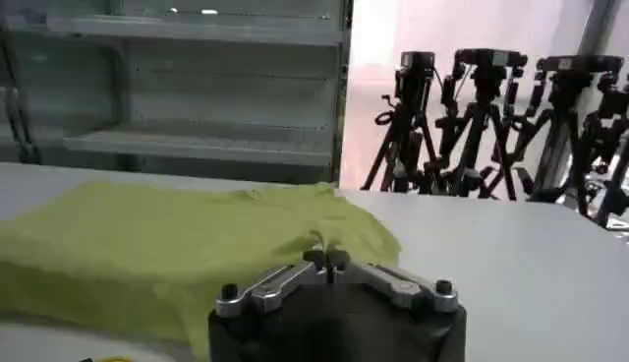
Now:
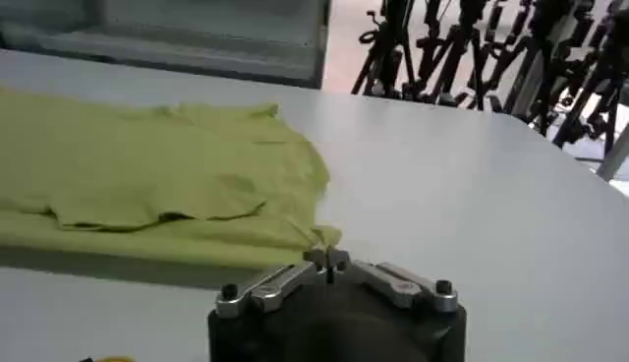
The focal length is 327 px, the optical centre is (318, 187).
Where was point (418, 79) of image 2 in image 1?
[439, 157]
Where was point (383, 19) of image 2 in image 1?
[398, 101]
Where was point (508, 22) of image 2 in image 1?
[525, 96]
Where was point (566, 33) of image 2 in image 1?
[592, 106]
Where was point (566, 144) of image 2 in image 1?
[612, 215]
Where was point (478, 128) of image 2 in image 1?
[529, 227]
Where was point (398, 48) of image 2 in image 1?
[417, 130]
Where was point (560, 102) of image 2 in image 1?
[594, 170]
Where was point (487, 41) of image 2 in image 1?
[507, 115]
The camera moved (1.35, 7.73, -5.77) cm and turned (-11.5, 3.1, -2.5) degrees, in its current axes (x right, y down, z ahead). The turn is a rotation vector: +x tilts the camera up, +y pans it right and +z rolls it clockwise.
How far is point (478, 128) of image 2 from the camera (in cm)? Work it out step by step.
In image 1: (529, 227)
Lens distortion: small
Without the rotation = (529, 227) rotated by (11.5, -3.1, 2.5) degrees = (503, 169)
Shift in y = 169 - 128 = 41 px
Pixels from centre = 169 - 187 = -18 px
Depth = (focal length * move down - pixels from centre * move ahead) / shift = (327 * 7.73 - (-18) * (-5.77)) / 41 = (2527.71 - 103.86) / 41 = 2423.85 / 41 = 59.1 cm
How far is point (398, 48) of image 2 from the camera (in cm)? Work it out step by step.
In image 1: (417, 130)
Lens distortion: small
Without the rotation = (417, 130) rotated by (11.5, -3.1, 2.5) degrees = (407, 65)
Shift in y = 65 - 48 = 17 px
Pixels from centre = 65 - 187 = -122 px
Depth = (focal length * move down - pixels from centre * move ahead) / shift = (327 * 7.73 - (-122) * (-5.77)) / 17 = (2527.71 - 703.94) / 17 = 1823.77 / 17 = 107.3 cm
